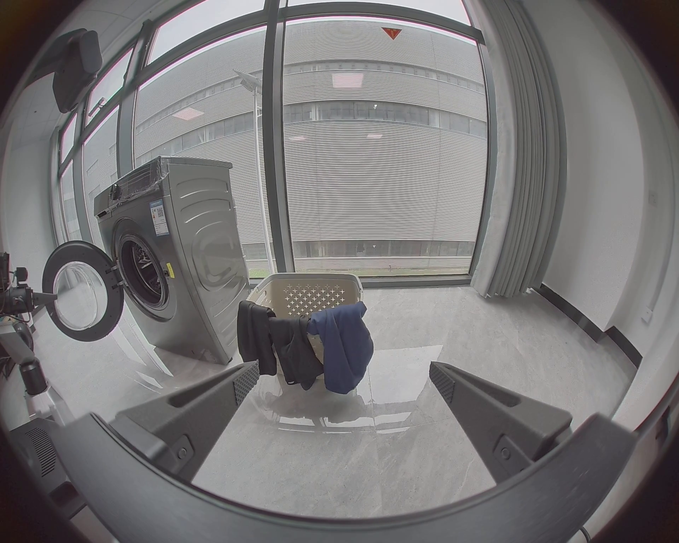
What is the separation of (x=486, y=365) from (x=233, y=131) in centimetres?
189.3

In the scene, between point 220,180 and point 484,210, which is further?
point 484,210

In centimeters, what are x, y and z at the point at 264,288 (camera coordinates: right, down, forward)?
(-29.2, 6.5, 68.2)

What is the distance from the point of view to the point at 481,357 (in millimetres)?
677

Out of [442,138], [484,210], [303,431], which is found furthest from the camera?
[484,210]

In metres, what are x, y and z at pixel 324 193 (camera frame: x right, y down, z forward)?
(-0.098, -0.498, 1.120)

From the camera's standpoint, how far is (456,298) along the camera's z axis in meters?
1.125

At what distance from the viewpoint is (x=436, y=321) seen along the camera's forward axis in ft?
3.094

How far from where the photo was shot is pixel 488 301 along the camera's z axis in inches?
42.22

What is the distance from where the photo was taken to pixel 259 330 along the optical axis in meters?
0.502

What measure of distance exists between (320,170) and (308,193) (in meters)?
0.167

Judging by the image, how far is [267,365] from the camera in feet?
1.737

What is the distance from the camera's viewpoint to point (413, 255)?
1296 millimetres

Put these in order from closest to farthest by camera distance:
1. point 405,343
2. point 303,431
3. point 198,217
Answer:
point 303,431, point 198,217, point 405,343

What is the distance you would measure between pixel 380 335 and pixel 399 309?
0.260m

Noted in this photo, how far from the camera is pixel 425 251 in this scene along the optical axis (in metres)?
1.285

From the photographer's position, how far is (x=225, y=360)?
2.203 ft

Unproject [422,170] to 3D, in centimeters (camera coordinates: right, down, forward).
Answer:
(54.1, -65.7, 104.8)

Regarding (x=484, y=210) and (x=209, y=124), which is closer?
(x=209, y=124)

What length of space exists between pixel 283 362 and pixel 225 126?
54.96 inches

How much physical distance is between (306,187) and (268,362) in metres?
1.005

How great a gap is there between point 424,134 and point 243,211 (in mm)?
1302

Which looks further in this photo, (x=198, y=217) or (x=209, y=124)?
(x=209, y=124)
